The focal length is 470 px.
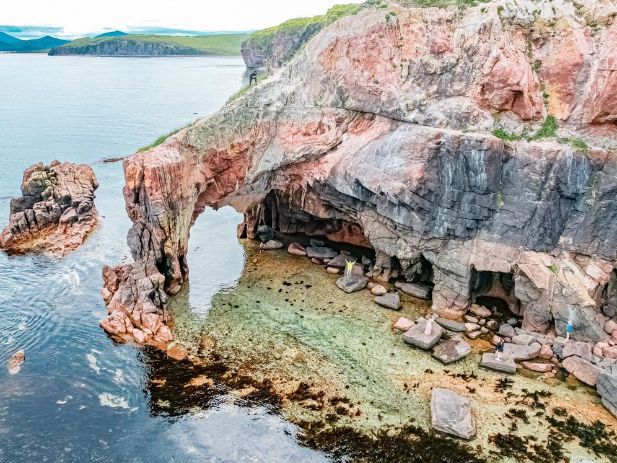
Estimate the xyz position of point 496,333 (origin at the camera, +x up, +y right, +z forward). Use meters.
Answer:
(-5.19, 9.58, 24.81)

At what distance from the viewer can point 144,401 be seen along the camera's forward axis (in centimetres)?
1966

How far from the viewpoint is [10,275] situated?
30.3 m

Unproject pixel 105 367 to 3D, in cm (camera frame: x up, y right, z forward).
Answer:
(-636, -955, 2178)

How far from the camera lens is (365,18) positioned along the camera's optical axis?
2751 cm

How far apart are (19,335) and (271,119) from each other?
18.6 meters

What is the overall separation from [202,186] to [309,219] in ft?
28.8

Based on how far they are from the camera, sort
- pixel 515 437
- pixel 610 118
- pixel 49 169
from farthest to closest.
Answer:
pixel 49 169 → pixel 610 118 → pixel 515 437

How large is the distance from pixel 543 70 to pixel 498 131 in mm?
3841

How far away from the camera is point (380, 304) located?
26.9 metres

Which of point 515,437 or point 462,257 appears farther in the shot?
point 462,257

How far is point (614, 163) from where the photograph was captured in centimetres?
2246

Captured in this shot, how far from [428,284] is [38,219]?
30236mm

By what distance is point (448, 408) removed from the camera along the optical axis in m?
18.7

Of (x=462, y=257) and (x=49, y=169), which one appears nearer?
(x=462, y=257)

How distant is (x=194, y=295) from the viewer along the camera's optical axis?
27612 mm

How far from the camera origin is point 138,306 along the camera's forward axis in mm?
24828

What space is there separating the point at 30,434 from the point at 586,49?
29780 mm

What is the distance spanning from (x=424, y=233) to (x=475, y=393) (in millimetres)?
9121

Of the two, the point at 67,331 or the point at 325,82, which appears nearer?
the point at 67,331

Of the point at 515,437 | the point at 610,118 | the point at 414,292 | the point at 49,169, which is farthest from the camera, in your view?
the point at 49,169

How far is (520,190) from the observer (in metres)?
23.9

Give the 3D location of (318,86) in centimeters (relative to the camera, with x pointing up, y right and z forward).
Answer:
(890, 60, 2911)
